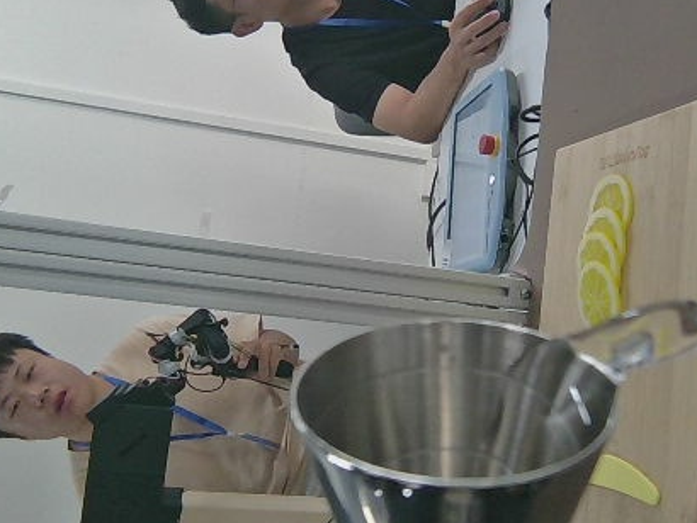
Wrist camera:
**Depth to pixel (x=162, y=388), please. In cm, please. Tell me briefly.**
In camera coordinates, pixel (x=162, y=388) has a depth of 132.7 cm.

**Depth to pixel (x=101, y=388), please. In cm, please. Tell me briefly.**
In camera coordinates, pixel (x=101, y=388) has a depth of 182.4 cm.

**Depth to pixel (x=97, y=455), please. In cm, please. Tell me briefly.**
In camera coordinates, pixel (x=97, y=455) has a depth of 127.2 cm.

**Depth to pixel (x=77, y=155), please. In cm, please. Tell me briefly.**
In camera coordinates, pixel (x=77, y=155) has a depth of 257.1 cm.

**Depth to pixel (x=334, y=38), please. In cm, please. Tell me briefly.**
In camera coordinates, pixel (x=334, y=38) has a depth of 167.0 cm.

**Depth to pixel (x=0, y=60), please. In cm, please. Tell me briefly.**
In camera coordinates, pixel (x=0, y=60) has a depth of 254.1 cm.

